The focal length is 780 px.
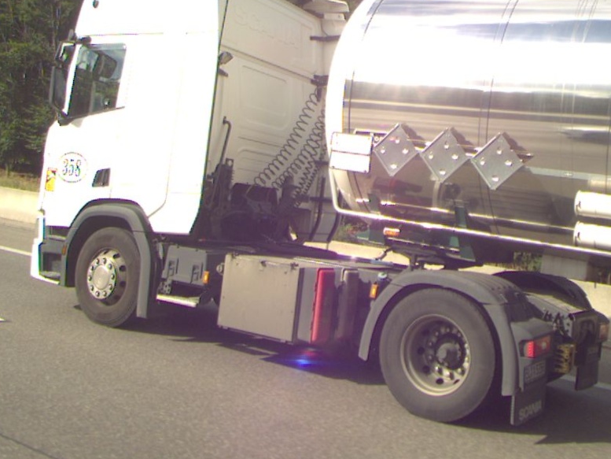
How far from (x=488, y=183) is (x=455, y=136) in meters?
0.44

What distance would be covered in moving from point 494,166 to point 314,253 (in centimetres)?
240

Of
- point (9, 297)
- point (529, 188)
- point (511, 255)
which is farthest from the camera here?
point (9, 297)

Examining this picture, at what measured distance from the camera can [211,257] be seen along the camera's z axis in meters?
7.15

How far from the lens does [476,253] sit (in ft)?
21.5

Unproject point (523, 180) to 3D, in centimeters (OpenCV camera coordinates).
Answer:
(159, -34, 557)

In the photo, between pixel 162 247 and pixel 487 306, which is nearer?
pixel 487 306

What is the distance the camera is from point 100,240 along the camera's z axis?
8258mm

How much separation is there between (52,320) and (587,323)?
530cm

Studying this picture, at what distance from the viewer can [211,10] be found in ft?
24.5

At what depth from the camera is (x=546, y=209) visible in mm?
5771

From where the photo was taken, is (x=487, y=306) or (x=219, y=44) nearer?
(x=487, y=306)

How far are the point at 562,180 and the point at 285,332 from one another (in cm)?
260

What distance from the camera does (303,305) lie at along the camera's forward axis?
21.9 feet

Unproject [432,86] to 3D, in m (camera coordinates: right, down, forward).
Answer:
(1.01, -1.08, 6.01)

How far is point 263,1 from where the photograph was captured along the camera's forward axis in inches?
279

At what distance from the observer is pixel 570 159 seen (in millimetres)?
5474

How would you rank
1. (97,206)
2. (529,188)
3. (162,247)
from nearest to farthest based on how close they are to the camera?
(529,188) → (162,247) → (97,206)

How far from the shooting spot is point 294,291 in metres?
6.78

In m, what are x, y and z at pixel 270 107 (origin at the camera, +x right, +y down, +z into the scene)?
(-0.29, -1.05, 6.90)

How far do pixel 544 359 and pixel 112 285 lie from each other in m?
4.52

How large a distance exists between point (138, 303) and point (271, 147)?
6.94 ft

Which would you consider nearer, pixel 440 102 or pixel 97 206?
pixel 440 102
